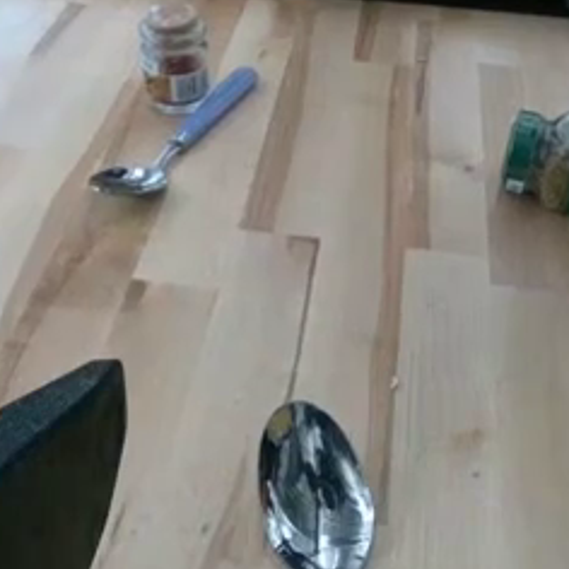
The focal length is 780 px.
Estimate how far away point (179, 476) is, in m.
0.306
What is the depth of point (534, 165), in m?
0.423
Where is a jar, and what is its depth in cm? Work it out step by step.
Position in the image: (174, 39)
Edge pixels: (171, 3), (176, 111)
Size in pixels = √((176 − 171)² + (111 − 3)²) = 108 px
Real size ≈ 6.4 cm
Distance = focal length × real size ÷ size in pixels = 780 × 6.4 ÷ 108 = 46.2 cm
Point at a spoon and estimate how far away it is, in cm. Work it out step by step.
Position in the image: (319, 507)
Edge pixels: (273, 550), (371, 534)
Size in pixels = √((371 − 273)² + (550 − 534)²) = 99 px
Real size ≈ 3.5 cm
Distance = focal length × real size ÷ size in pixels = 780 × 3.5 ÷ 99 = 27.6 cm
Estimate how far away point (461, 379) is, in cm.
34.6
